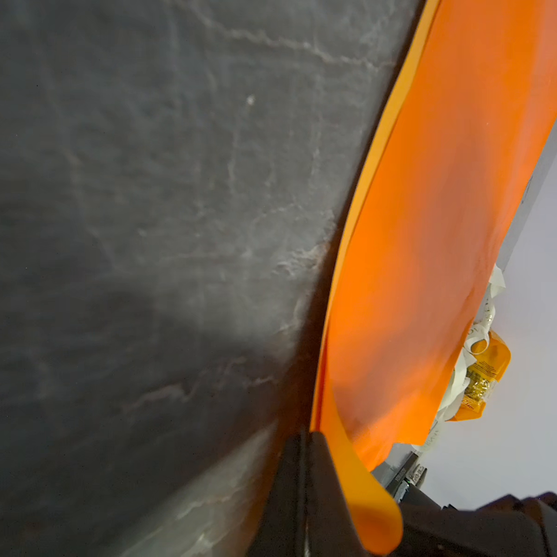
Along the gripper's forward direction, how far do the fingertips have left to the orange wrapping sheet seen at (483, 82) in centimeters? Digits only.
7.8

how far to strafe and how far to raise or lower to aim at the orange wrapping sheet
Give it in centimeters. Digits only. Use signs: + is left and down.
-7.4, -9.5

